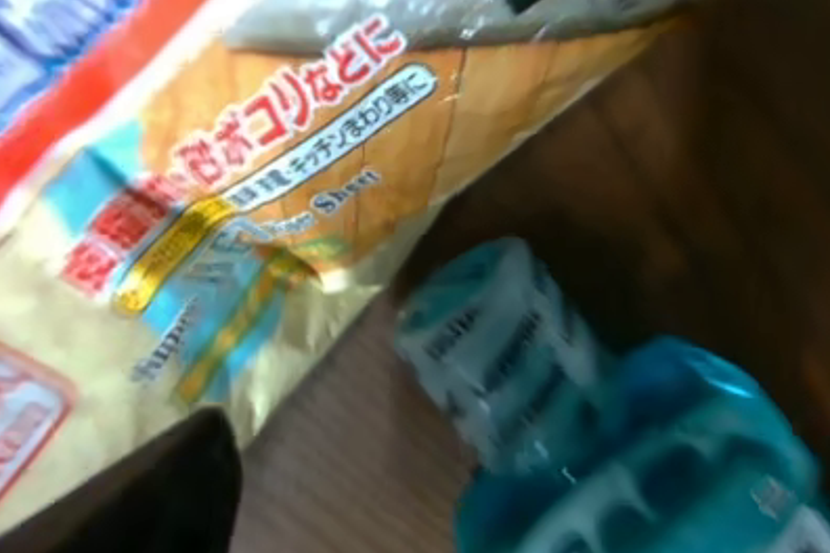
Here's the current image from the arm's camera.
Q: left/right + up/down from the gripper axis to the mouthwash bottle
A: 2.2 cm to the right, 2.3 cm down
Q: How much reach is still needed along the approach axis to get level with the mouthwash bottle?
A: 1.6 cm
